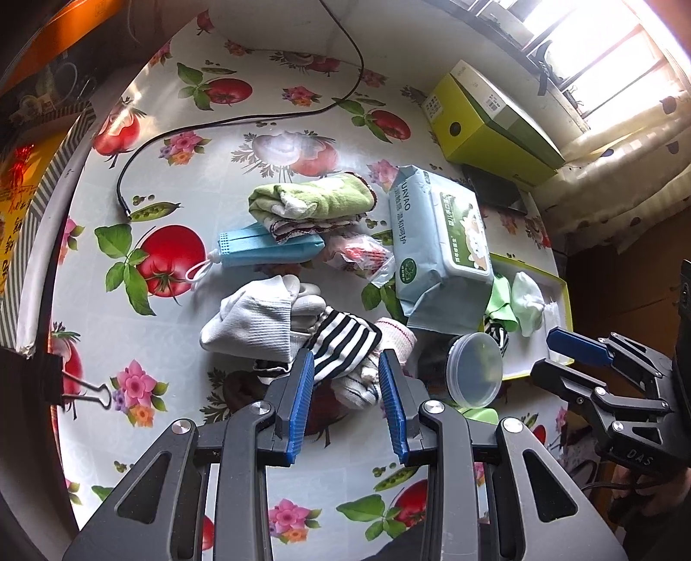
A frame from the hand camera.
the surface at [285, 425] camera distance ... 7.3 centimetres.
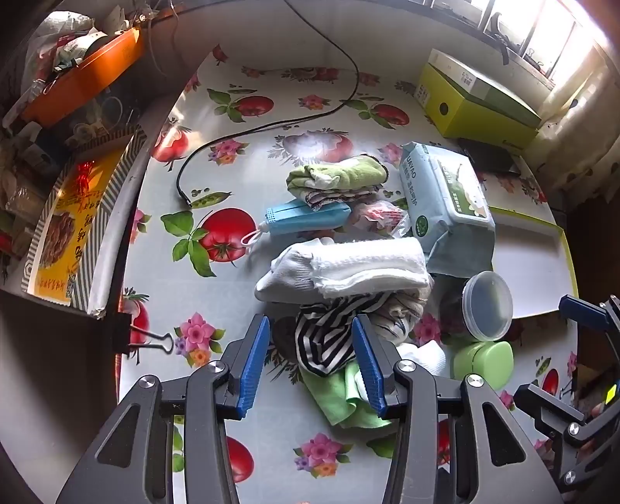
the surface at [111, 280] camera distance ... 25.0 centimetres.
